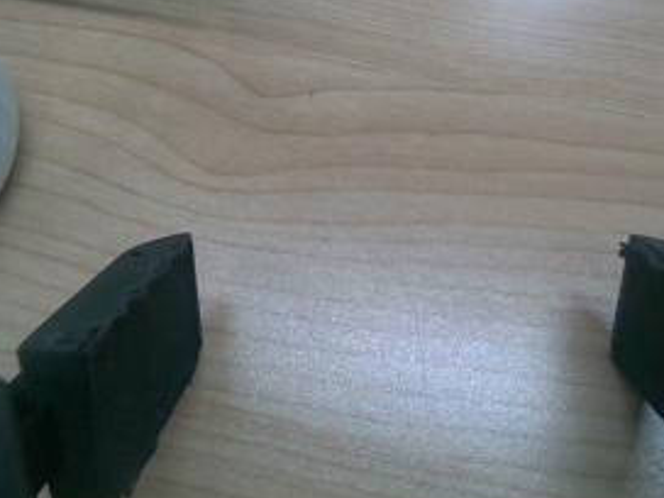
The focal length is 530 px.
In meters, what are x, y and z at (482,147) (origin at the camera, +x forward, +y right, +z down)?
(0.124, 0.036, -0.024)

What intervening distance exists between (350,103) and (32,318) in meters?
0.085

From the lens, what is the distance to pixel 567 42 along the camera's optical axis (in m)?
0.138

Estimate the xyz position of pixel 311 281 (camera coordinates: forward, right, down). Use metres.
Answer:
(0.111, -0.004, 0.007)

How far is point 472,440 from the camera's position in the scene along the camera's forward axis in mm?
95

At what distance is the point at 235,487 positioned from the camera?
94mm

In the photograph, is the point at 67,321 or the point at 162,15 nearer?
the point at 67,321

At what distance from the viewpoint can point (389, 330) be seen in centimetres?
10.5

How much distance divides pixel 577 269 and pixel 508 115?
43 mm

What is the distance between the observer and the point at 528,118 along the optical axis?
5.00 inches

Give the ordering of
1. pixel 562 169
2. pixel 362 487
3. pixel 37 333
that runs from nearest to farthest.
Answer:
pixel 37 333 → pixel 362 487 → pixel 562 169

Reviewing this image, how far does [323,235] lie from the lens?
115 millimetres

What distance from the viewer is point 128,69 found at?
0.461 feet

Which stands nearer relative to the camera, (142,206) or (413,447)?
(413,447)

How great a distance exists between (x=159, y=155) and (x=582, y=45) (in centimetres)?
11.3

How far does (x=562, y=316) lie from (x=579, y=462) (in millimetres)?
27

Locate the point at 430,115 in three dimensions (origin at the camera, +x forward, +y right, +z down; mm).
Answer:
(129, 24, -33)

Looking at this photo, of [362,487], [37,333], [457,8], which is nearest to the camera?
[37,333]

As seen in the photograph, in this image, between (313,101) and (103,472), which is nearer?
(103,472)

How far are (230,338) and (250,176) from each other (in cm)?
3.8

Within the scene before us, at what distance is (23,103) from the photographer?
137 millimetres

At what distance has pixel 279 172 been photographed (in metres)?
0.123

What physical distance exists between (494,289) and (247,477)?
2.32 inches
